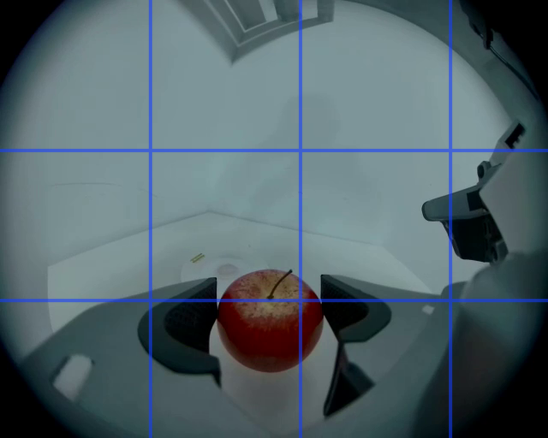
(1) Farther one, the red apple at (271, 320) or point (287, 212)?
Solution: point (287, 212)
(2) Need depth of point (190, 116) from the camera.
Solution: about 35.6 cm
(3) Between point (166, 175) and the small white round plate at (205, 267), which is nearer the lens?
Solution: the small white round plate at (205, 267)
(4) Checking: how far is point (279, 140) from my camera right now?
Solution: about 47.0 cm
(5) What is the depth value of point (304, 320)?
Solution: about 7.5 cm
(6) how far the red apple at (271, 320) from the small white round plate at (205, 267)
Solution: about 19.8 cm
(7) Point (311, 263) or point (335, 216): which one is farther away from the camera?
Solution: point (335, 216)
